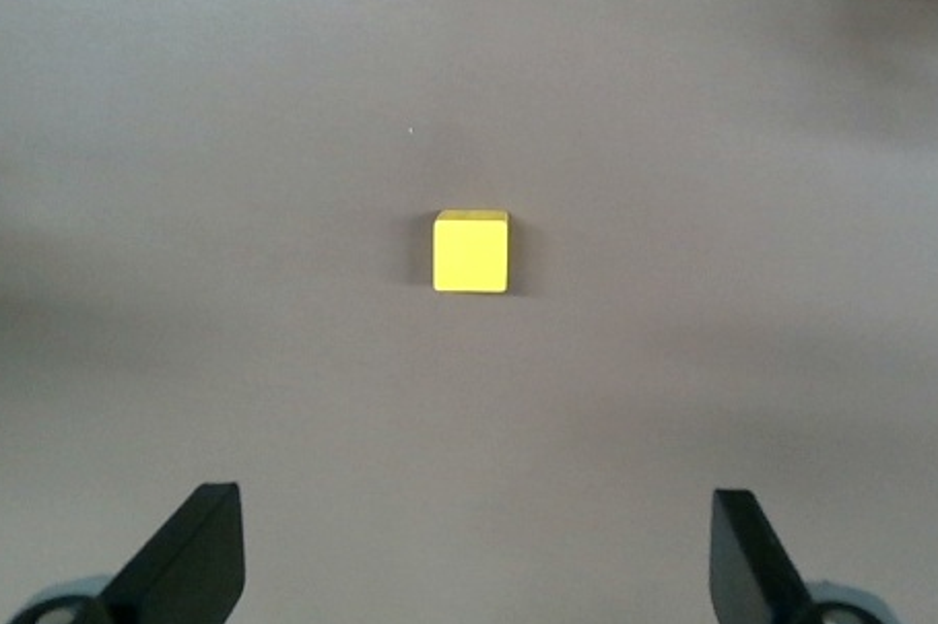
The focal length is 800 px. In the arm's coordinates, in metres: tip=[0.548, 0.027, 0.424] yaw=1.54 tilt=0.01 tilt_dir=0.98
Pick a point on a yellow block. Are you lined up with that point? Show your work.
Yellow block: pixel (471, 235)
Spot straight below the gripper: (509, 239)
Offset right in the image ≈ -0.026 m
Offset up in the image ≈ 0.003 m
Image right, in the arm's axes = (cos(yaw), sin(yaw)) = (cos(1.54), sin(1.54)) = (0.031, 1.000)
Image up, in the arm's axes = (-sin(yaw), cos(yaw)) = (-1.000, 0.031)
Move = offset right * image right + offset up * image up = -0.026 * (0.031, 1.000) + 0.003 * (-1.000, 0.031) = (-0.004, -0.026) m
Goal = tip + move = (0.548, 0.027) + (-0.004, -0.026) = (0.544, 0.001) m
Distance to move = sqrt((-0.004)^2 + (-0.026)^2) = 0.026 m
Lined up (within 0.02 m)? 0.026 >= 0.02, so no
